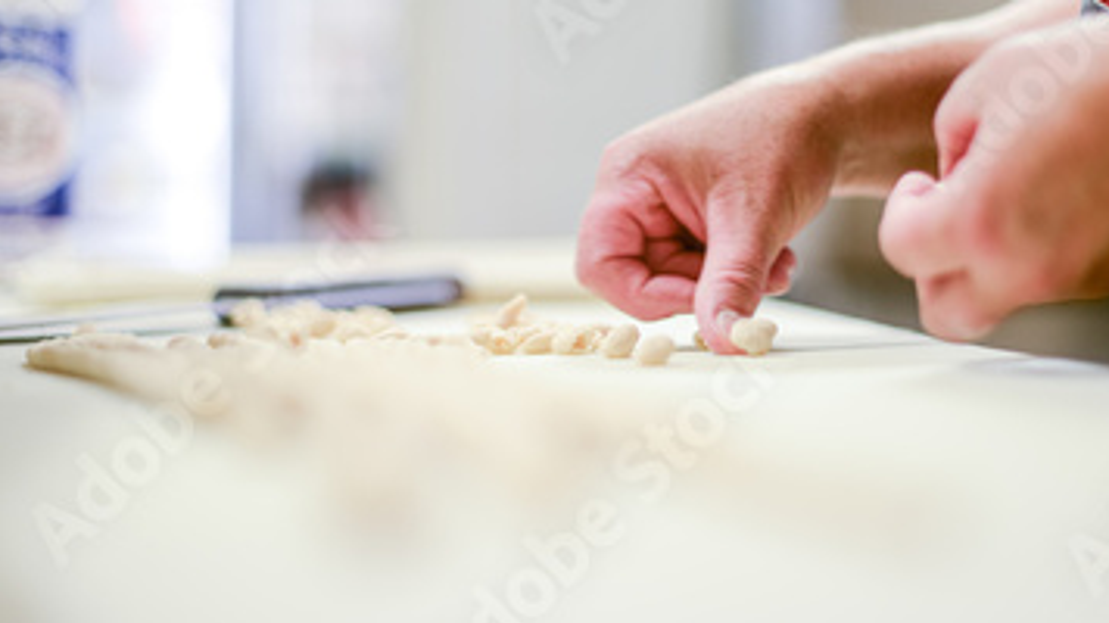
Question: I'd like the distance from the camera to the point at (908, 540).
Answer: About 41.0 cm.

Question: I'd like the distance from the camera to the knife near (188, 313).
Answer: About 76.5 cm.

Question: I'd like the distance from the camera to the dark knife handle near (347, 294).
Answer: About 78.9 cm.

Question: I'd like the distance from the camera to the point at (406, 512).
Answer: About 42.3 cm.

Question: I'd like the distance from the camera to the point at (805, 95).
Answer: About 64.9 cm.

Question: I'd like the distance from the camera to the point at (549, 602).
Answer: About 40.3 cm.

